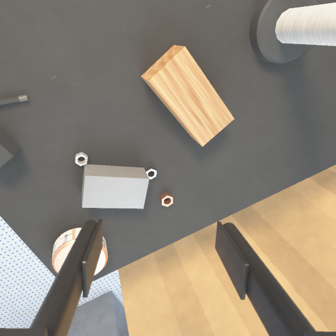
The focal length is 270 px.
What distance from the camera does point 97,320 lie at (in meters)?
1.271

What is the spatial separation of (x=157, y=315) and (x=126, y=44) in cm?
70.7

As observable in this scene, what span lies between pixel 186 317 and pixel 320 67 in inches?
25.72

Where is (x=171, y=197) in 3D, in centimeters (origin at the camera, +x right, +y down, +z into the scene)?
(0.5, 4.8, 43.4)

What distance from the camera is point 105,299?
1351mm

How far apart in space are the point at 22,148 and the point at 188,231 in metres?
0.309

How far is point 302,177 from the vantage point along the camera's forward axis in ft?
1.686

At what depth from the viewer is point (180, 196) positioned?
17.76 inches

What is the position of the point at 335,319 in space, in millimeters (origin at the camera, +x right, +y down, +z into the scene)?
(368, 336, 620)

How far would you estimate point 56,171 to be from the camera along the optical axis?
368mm

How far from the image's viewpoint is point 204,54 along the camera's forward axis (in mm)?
359

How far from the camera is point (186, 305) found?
0.747m

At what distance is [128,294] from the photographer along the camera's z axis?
2.735ft

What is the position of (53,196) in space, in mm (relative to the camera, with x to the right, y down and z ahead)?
(-170, 42, 382)

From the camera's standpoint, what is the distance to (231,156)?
1.463 ft
